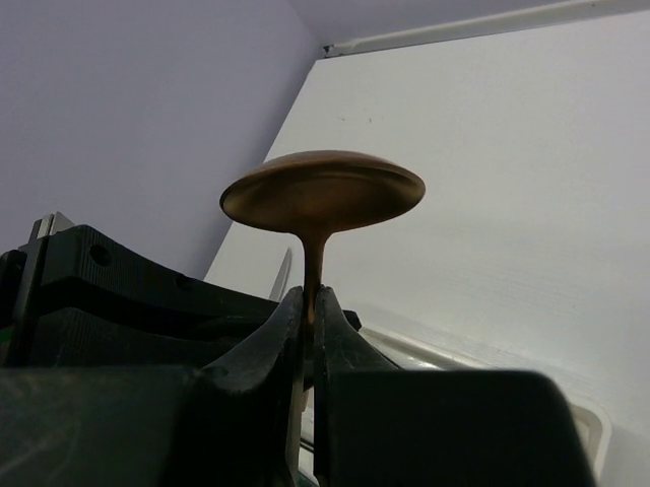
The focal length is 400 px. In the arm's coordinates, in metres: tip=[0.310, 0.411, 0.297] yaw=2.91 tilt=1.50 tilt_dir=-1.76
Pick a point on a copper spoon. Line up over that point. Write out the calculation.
Copper spoon: at (315, 195)
Where the gripper would land: (493, 419)
Gap right in the image ≈ 0.025 m (as if seen from straight overhead; perspective puts the point's pixel left of the landing spot)
Gap up in the image ≈ 0.011 m
Image right, in the arm's axes = (cos(yaw), sin(yaw)) = (cos(2.91), sin(2.91)) = (-0.973, 0.230)
Image up, in the arm's axes = (-sin(yaw), cos(yaw)) = (-0.230, -0.973)
Move = gap right · image right + gap up · image up = 0.025 · (-0.973, 0.230) + 0.011 · (-0.230, -0.973) = (-0.027, -0.005) m
Target = tip + move = (0.310, 0.411) + (-0.027, -0.005) = (0.283, 0.406) m
Distance to move = √((-0.027)² + (-0.005)²) = 0.027 m
Lined up before the move (within 0.02 m)? 0.027 ≥ 0.02, so no
